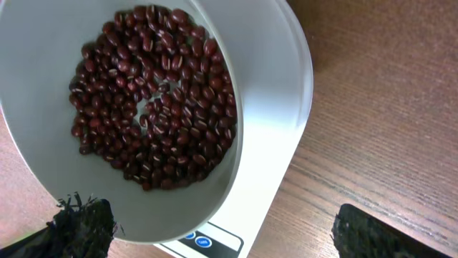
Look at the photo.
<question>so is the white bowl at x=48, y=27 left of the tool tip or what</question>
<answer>Yes.</answer>
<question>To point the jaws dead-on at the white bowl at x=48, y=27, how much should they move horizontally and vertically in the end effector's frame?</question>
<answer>Move 8.3 cm to the left and 6.9 cm up.</answer>
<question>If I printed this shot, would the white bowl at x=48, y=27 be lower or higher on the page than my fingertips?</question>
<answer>The white bowl at x=48, y=27 is higher in the shot.</answer>
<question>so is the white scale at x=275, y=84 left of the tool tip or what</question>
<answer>No.</answer>
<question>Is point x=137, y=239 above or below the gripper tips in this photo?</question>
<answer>In the photo, point x=137, y=239 is below the gripper tips.</answer>
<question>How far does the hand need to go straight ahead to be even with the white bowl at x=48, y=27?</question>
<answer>Still 4.4 cm.</answer>
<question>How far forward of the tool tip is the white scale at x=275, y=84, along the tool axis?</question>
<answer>4.1 cm or so.</answer>
